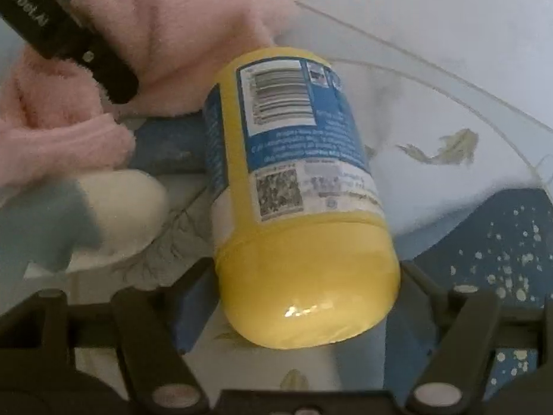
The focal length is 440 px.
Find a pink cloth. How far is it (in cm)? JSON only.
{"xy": [177, 28], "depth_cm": 19.9}
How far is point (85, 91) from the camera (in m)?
0.181
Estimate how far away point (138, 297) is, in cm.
8.6
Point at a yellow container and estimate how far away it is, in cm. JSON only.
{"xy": [306, 259], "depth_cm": 11.5}
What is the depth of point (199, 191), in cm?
20.2
